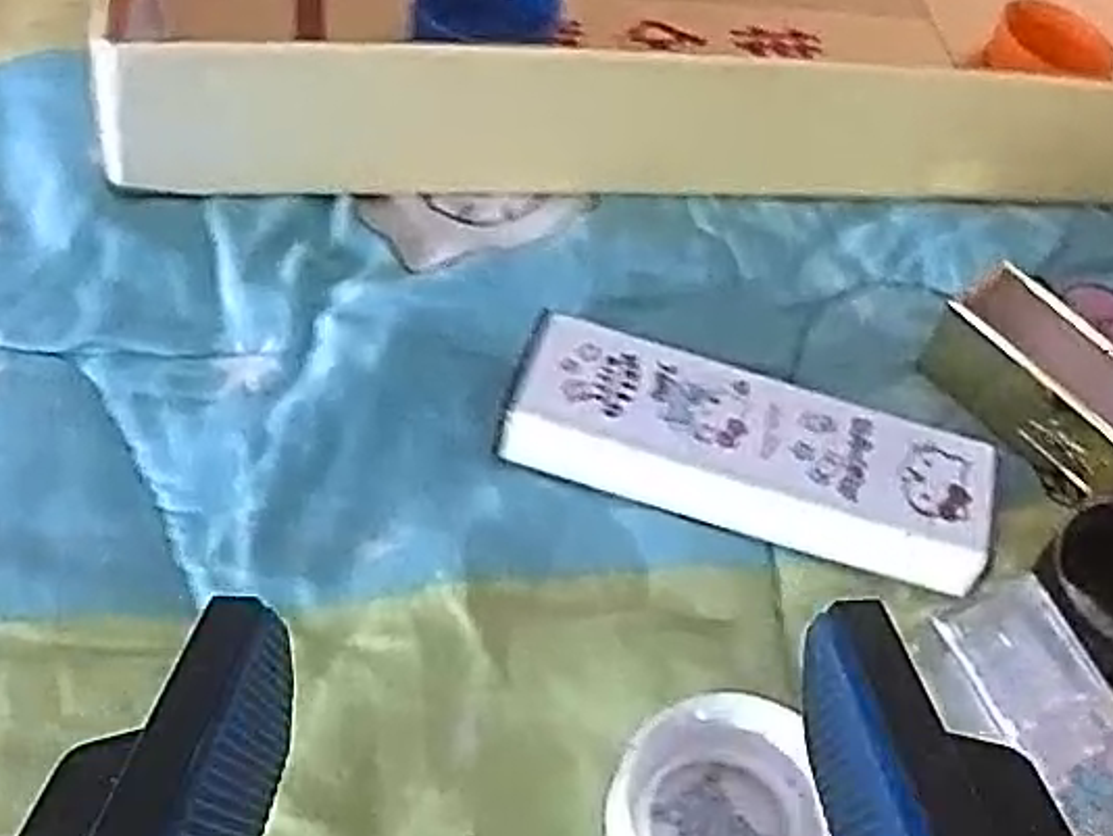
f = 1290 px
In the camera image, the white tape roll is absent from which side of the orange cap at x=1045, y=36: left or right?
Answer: right
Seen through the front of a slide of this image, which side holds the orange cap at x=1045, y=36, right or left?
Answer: right
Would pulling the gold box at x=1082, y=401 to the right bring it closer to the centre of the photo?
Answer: no
